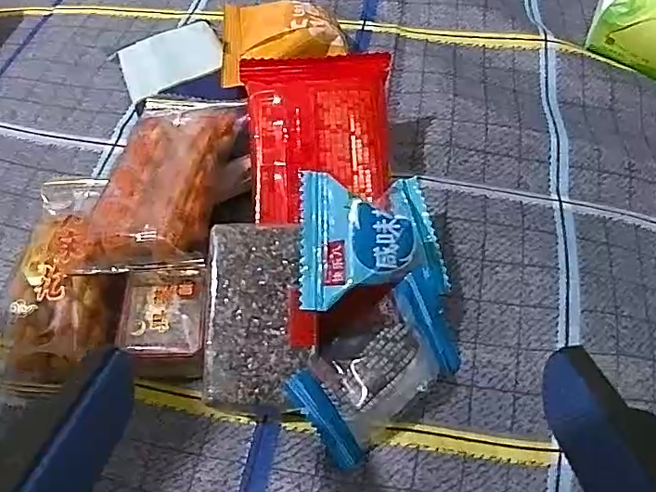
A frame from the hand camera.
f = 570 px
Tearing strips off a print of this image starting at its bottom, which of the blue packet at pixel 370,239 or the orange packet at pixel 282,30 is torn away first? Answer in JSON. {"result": "the blue packet"}
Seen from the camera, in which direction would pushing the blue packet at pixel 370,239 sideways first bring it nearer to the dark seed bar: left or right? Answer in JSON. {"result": "left"}
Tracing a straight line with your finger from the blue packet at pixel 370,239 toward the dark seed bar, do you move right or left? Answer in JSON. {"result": "left"}
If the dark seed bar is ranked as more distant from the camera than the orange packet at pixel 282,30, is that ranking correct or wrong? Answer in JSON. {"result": "wrong"}
